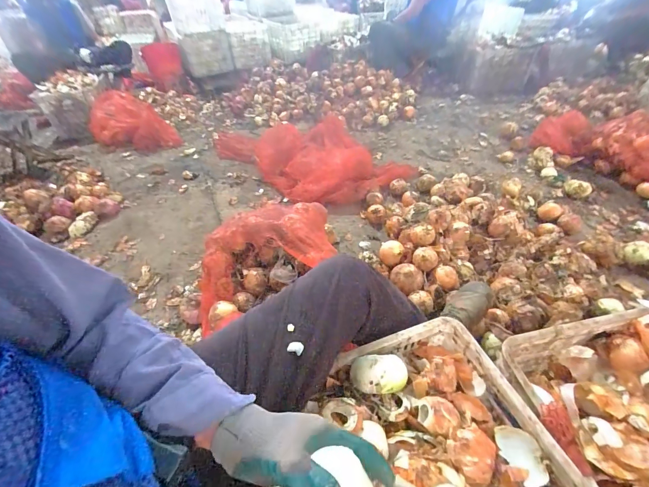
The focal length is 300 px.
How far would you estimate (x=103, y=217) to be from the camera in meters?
1.317

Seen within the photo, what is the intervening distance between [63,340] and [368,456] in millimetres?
332

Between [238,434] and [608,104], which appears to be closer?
[238,434]

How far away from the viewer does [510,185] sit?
1.294 meters

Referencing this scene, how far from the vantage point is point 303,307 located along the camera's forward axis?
1.698 ft

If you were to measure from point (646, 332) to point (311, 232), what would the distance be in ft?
2.634

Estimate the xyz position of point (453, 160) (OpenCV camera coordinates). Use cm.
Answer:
(67.3, -43.6, 159.4)

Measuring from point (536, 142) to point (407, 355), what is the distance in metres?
1.613

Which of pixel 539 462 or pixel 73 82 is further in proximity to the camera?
pixel 73 82

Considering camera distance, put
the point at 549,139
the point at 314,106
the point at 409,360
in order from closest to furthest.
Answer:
the point at 409,360
the point at 549,139
the point at 314,106

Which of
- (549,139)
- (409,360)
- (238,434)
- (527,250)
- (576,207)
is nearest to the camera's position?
(238,434)

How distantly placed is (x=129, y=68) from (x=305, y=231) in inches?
82.46

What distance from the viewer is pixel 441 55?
2287 mm

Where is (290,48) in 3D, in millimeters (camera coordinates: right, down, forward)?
(-251, -1445, 2262)

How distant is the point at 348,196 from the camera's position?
134.4cm

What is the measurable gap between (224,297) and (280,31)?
1941mm

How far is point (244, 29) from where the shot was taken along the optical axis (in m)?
1.913

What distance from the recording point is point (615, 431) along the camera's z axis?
0.558 meters

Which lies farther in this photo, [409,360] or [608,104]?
[608,104]

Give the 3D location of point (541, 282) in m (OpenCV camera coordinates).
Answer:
(0.680, 0.122, 0.956)

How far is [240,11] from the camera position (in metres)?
2.023

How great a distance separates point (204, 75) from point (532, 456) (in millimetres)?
2559

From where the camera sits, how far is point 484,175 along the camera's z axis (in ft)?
4.933
